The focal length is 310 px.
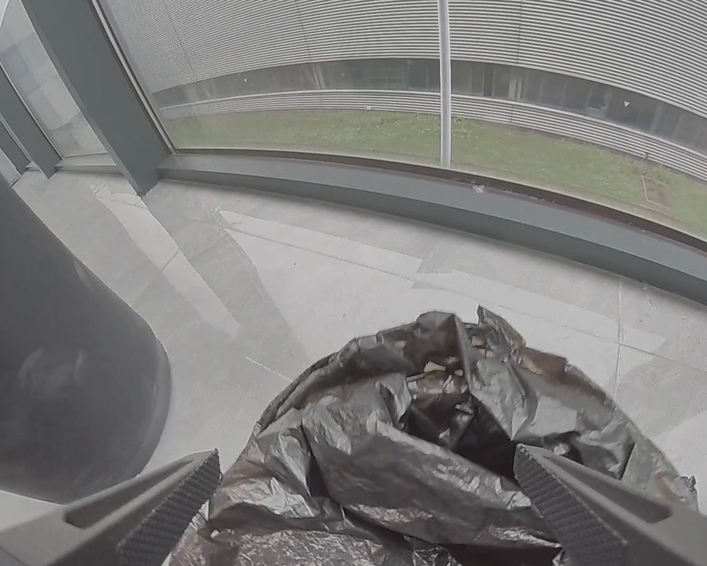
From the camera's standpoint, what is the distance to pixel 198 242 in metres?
0.586

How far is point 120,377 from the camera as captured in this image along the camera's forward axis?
0.302 m

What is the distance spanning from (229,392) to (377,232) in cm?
33.5

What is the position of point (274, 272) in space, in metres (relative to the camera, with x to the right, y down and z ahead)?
(-0.128, -0.017, 0.498)

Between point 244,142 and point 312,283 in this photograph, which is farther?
point 244,142

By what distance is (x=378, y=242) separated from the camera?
19.91 inches

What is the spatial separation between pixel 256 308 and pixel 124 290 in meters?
0.326

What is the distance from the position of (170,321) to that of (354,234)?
0.340 metres

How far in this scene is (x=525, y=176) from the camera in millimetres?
442

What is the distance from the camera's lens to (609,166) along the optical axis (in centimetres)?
35.5

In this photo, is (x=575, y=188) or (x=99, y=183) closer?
(x=575, y=188)

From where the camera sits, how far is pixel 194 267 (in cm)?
54.0

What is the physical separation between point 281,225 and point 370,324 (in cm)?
27.2

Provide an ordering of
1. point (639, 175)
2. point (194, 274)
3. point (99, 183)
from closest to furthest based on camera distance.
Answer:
point (639, 175), point (194, 274), point (99, 183)

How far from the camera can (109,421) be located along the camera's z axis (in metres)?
0.276

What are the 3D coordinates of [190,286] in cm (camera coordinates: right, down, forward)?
(-28.4, 0.5, 51.0)

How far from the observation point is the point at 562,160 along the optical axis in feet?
1.282

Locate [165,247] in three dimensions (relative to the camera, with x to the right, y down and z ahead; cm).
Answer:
(-39.6, -7.7, 60.0)

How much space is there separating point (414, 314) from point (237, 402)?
26.0cm

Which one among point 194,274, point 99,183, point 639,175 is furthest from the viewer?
point 99,183

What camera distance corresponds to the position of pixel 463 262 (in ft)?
1.502

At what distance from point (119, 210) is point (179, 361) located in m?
0.640

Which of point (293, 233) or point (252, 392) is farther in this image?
point (293, 233)
